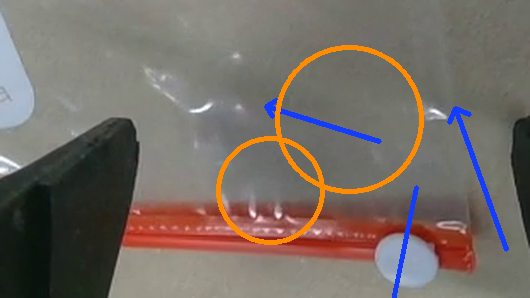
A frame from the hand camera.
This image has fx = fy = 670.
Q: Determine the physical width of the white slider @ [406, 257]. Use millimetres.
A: about 15 millimetres
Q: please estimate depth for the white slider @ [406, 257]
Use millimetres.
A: about 167 millimetres
